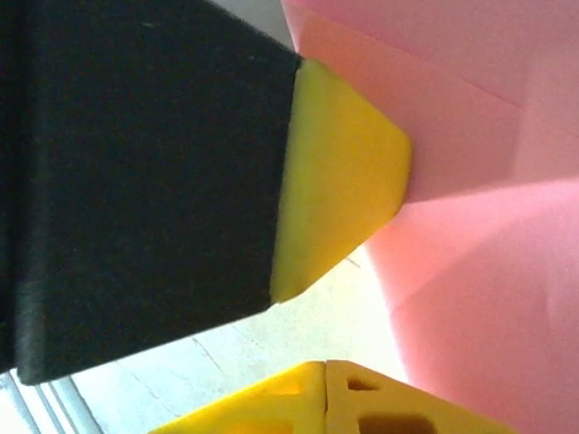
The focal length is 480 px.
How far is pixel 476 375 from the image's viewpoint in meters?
0.093

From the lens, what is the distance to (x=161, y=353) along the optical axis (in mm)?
173

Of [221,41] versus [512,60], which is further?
[512,60]

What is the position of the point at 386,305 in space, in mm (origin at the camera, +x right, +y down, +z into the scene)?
(21, 19, 105)

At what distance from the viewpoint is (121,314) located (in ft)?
0.210

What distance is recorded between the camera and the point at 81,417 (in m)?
0.232

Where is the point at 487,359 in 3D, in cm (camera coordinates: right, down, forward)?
(3.8, 2.8, 9.1)

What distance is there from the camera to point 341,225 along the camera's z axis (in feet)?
0.241

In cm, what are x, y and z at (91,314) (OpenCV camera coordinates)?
(-2.5, 1.2, 6.3)

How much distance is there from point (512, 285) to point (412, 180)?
0.028 metres

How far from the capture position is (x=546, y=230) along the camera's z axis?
3.16 inches

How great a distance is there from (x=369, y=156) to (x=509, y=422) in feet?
0.193

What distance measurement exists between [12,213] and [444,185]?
71mm

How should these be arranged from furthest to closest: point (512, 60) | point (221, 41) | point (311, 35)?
point (311, 35), point (512, 60), point (221, 41)

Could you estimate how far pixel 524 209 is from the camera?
82mm

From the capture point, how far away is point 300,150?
0.064 meters

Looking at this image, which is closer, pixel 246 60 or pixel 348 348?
pixel 246 60

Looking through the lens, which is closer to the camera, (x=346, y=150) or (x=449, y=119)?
(x=346, y=150)

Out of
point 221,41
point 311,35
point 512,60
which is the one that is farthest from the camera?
point 311,35

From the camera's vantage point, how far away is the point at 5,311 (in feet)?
0.222

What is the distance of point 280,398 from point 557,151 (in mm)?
60

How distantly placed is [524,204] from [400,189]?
22 mm

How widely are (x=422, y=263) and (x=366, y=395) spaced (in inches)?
1.29
